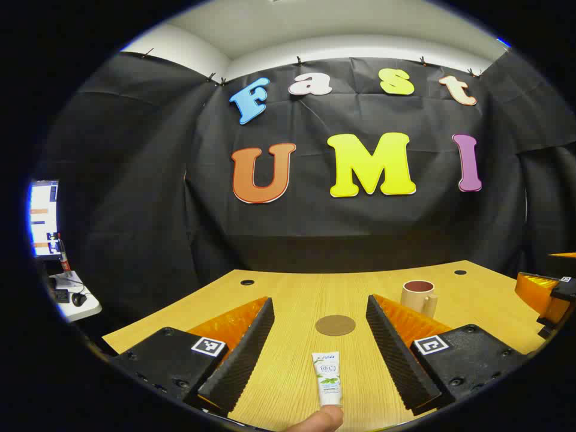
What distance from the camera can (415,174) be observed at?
630mm

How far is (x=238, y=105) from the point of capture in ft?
2.802

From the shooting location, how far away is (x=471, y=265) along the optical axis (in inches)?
19.39

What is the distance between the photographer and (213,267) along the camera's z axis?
806 mm

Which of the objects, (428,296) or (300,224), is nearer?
(428,296)

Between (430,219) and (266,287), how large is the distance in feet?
2.255

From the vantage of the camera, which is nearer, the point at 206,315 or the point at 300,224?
the point at 206,315

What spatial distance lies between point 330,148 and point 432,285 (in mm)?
667

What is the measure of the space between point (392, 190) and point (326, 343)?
63.6 cm

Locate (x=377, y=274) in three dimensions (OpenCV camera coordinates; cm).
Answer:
(33.0, 25.2, 63.1)

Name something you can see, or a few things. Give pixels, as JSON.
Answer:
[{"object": "lit monitor", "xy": [44, 219]}, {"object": "small white table", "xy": [76, 300]}]

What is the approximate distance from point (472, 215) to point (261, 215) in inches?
35.98

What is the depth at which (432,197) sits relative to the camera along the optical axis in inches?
23.75

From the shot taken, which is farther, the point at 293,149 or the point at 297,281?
the point at 293,149

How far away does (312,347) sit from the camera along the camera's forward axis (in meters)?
0.281

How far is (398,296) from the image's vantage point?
0.425 m

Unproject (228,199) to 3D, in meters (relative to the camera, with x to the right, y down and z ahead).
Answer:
(-0.262, -0.081, 0.808)

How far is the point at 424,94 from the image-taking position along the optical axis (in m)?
0.596
